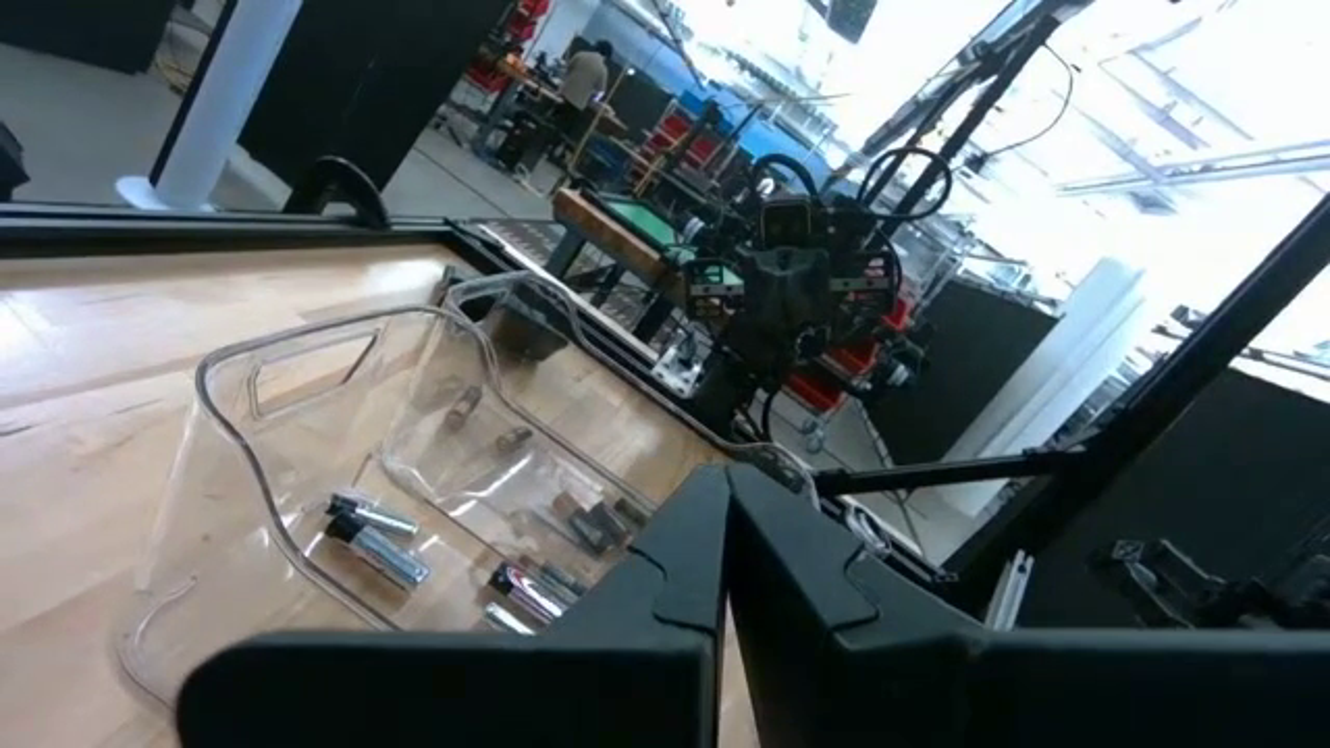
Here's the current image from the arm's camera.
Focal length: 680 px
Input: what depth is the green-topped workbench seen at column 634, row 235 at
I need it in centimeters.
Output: 191.4 cm
